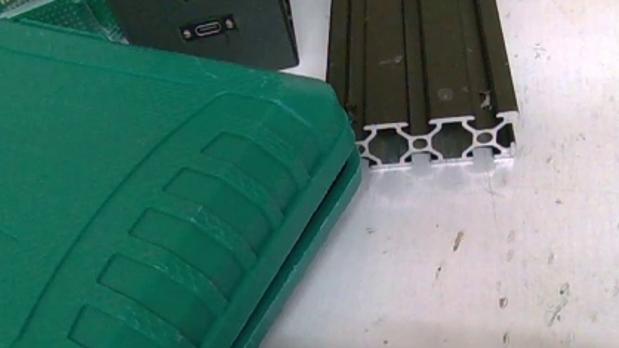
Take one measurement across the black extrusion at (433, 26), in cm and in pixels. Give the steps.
Physical size ~ 5.9 cm
Endpoints: (330, 35), (498, 21)
Apparent size = sqrt((498 - 330)**2 + (35 - 21)**2) = 169 px
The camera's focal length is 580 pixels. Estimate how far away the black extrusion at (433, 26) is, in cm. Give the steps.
Depth = focal length * physical size / apparent size = 580 * 5.9 / 169 = 20.2 cm
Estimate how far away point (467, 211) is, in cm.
17.7
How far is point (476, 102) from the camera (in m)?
0.18
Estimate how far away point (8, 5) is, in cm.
23.2
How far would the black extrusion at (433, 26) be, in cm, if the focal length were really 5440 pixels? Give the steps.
Depth = focal length * physical size / apparent size = 5440 * 5.9 / 169 = 189.9 cm
